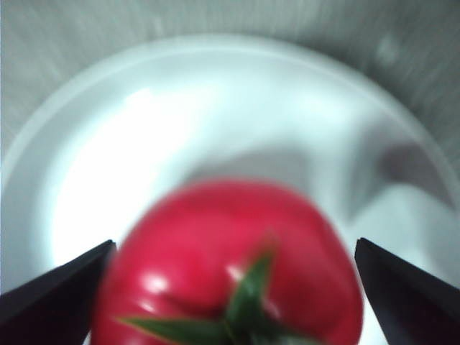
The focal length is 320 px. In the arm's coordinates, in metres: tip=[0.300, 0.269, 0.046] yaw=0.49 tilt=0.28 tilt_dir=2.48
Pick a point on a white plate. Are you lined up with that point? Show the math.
White plate: pixel (169, 113)
Going straight down, the gripper lands at: (238, 249)
Gap right in the picture ≈ -0.028 m
Gap up in the picture ≈ 0.051 m
Picture right, in the arm's axes = (cos(yaw), sin(yaw)) = (cos(0.49), sin(0.49)) = (0.882, 0.471)
Picture up, in the arm's axes = (-sin(yaw), cos(yaw)) = (-0.471, 0.882)
Move = gap right × picture right + gap up × picture up = -0.028 × (0.882, 0.471) + 0.051 × (-0.471, 0.882) = (-0.049, 0.032) m
Target = tip + move = (0.300, 0.269) + (-0.049, 0.032) = (0.251, 0.301) m
Length of the move = √((-0.049)² + 0.032²) = 0.059 m
Lined up (within 0.02 m)? 0.059 ≥ 0.02, so no
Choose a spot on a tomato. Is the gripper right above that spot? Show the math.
Tomato: pixel (182, 261)
Going straight down, the gripper lands at: (238, 249)
Gap right in the picture ≈ -0.011 m
Gap up in the picture ≈ 0.009 m (measured parallel to the ground, though from here the point appears below the landing spot)
Picture right, in the arm's axes = (cos(yaw), sin(yaw)) = (cos(0.49), sin(0.49)) = (0.882, 0.471)
Picture up, in the arm's axes = (-sin(yaw), cos(yaw)) = (-0.471, 0.882)
Move = gap right × picture right + gap up × picture up = -0.011 × (0.882, 0.471) + 0.009 × (-0.471, 0.882) = (-0.014, 0.003) m
Target = tip + move = (0.300, 0.269) + (-0.014, 0.003) = (0.286, 0.272) m
Length of the move = √((-0.014)² + 0.003²) = 0.014 m
Lined up (within 0.02 m)? 0.014 < 0.02, so yes
